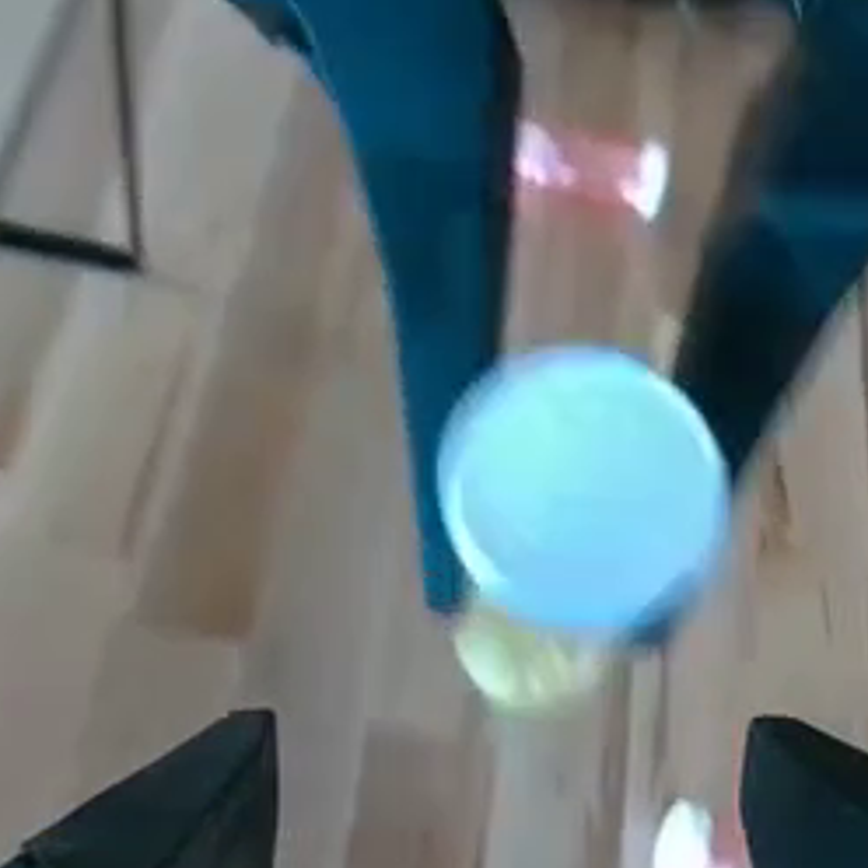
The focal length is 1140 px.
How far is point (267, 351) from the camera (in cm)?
42.2
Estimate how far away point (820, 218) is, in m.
0.13
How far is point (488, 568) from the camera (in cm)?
10.5
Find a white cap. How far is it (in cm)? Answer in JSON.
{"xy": [582, 470], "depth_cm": 10.7}
